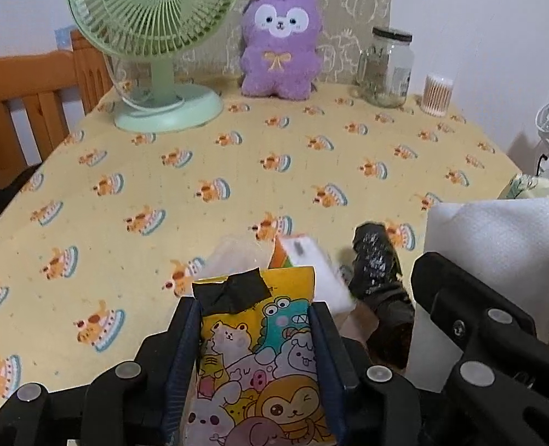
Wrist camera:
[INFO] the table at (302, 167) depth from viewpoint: 37.5 cm.
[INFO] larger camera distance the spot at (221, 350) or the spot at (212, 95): The spot at (212, 95).
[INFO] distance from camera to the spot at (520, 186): 19.3 cm.
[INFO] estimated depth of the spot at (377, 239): 22.0 cm.
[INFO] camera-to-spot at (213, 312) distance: 11.9 cm.
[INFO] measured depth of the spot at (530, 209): 8.1 cm.
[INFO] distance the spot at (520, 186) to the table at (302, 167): 23.6 cm.
